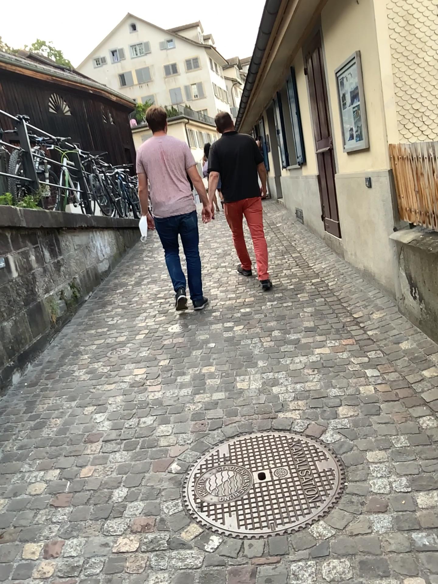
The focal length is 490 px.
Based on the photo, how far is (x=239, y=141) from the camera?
16.3 feet

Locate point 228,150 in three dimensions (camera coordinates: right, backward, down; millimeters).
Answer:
(83, -4879, -1399)

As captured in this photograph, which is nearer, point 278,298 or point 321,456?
point 321,456

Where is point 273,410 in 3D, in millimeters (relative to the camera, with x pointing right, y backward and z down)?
(303, -2740, 677)

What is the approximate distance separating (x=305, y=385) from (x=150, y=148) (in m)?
2.56

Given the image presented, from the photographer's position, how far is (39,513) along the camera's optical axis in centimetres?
221

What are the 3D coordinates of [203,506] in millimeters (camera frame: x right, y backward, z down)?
(-72, -2094, 929)

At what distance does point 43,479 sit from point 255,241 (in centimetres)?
311

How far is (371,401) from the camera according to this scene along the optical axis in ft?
8.70

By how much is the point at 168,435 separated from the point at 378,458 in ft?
3.60

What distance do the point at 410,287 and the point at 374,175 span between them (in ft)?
3.15

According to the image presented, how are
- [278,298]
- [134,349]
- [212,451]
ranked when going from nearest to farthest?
1. [212,451]
2. [134,349]
3. [278,298]

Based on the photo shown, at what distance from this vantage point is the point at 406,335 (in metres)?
3.35

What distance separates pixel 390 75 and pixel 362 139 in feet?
2.06

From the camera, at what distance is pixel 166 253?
4598mm

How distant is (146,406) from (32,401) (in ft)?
2.90

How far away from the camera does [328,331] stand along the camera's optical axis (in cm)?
368

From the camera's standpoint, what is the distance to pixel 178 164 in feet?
14.5

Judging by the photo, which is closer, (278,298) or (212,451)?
(212,451)

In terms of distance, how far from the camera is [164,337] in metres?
4.10

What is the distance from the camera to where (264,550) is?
5.96ft

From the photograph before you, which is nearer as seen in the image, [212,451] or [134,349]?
[212,451]

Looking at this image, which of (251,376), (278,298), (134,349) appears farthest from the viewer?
(278,298)
